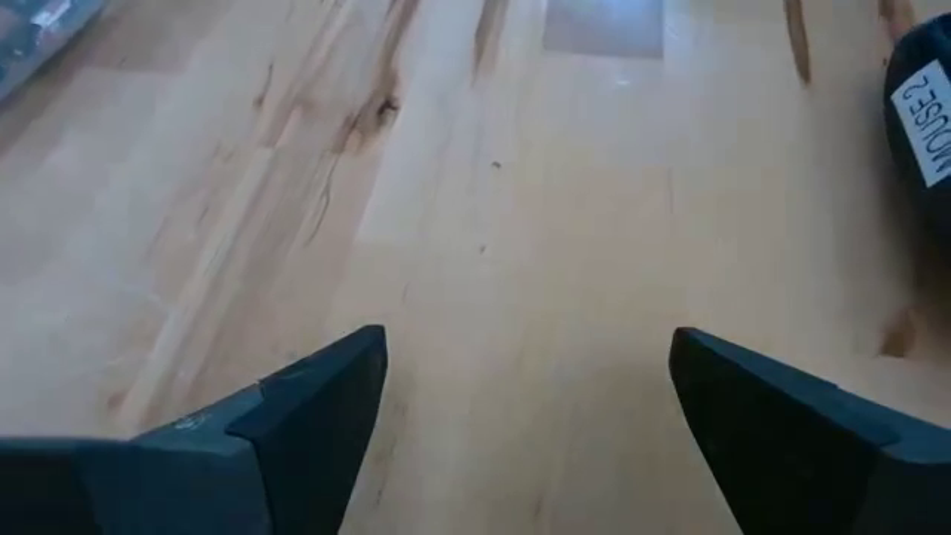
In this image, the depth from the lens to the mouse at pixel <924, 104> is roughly 12.4 cm.
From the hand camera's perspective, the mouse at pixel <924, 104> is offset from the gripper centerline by 5.4 cm up.
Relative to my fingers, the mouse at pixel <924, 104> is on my right.
